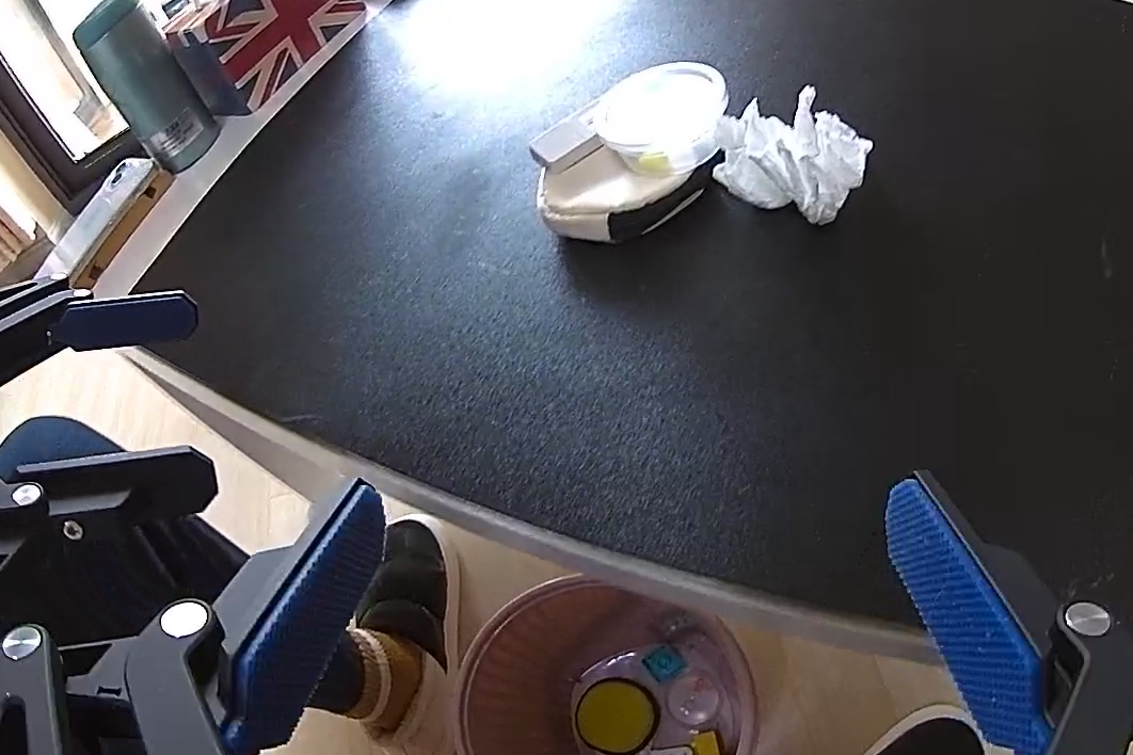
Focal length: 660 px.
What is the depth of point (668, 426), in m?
0.229
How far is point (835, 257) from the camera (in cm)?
25.9
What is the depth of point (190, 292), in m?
0.338
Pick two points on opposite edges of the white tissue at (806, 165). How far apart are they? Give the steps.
Actual span ≈ 5.4 cm
Edge pixels: (742, 116), (846, 196)
Apparent span = √((846 − 742)² + (196 − 116)²) = 131 px
